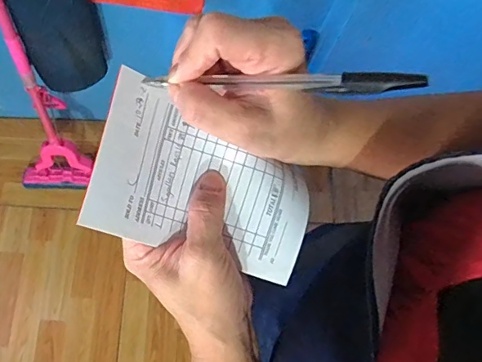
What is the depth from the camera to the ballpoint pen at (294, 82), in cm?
24.7
